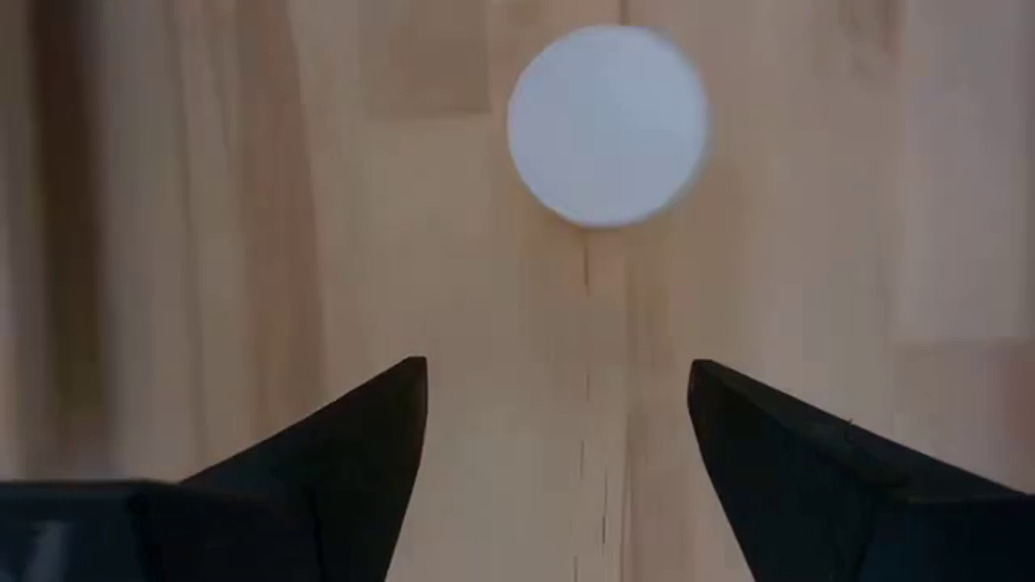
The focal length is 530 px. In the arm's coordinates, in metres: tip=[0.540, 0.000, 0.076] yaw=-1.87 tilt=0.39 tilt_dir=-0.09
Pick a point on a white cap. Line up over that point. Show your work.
White cap: at (610, 125)
Going straight down, the gripper lands at: (570, 358)
Offset right in the picture ≈ 0.009 m
Offset up in the picture ≈ 0.055 m
Picture right, in the arm's axes = (cos(yaw), sin(yaw)) = (cos(-1.87), sin(-1.87)) = (-0.295, -0.956)
Picture up, in the arm's axes = (-sin(yaw), cos(yaw)) = (0.956, -0.295)
Move = offset right × picture right + offset up × picture up = 0.009 × (-0.295, -0.956) + 0.055 × (0.956, -0.295) = (0.050, -0.025) m
Target = tip + move = (0.540, 0.000) + (0.050, -0.025) = (0.590, -0.025) m
Distance to move = √(0.050² + (-0.025)²) = 0.056 m
Lined up before the move (within 0.02 m)? 0.056 ≥ 0.02, so no
